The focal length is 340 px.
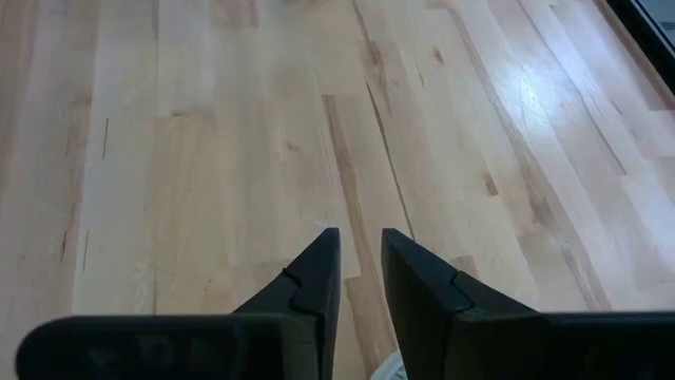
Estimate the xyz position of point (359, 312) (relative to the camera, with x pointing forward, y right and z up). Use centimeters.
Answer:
(22.5, 1.5, -8.2)

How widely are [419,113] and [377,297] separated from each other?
165 mm

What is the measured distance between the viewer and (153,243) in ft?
0.72

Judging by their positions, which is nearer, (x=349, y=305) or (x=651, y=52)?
(x=349, y=305)

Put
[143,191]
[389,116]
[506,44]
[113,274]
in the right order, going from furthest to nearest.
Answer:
[506,44] > [389,116] > [143,191] > [113,274]

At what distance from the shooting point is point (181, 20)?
30.3 centimetres

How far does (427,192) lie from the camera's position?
27.3cm

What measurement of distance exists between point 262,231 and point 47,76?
0.671 ft

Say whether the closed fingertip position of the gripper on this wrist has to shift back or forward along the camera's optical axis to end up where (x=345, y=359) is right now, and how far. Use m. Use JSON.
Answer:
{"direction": "forward", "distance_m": 0.103}

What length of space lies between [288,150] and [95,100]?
15.0 centimetres

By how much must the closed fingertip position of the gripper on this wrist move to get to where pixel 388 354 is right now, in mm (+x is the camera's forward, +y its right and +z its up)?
(109, 23, -87)

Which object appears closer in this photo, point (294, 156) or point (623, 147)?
point (294, 156)

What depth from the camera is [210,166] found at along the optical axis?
25.0 centimetres

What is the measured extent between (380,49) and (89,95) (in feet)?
0.82

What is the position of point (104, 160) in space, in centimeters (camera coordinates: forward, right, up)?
(23.8, -16.2, 1.9)

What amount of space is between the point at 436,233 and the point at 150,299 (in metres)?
0.20

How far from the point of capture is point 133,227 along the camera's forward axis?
223 mm

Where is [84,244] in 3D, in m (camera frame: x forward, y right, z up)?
(0.214, -0.158, -0.035)

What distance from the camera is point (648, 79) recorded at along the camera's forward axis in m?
0.38

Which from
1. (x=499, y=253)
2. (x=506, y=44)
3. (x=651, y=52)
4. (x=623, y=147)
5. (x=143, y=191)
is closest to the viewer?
(x=143, y=191)

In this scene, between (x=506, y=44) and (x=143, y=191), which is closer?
(x=143, y=191)

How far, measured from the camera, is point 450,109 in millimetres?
314

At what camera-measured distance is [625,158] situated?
0.33m

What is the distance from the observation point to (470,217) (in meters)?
0.27

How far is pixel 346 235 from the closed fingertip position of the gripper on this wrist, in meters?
0.14

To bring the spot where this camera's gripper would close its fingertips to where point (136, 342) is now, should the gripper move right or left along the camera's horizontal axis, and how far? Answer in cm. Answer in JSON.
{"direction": "left", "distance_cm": 3.1}

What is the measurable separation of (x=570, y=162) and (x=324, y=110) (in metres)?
0.23
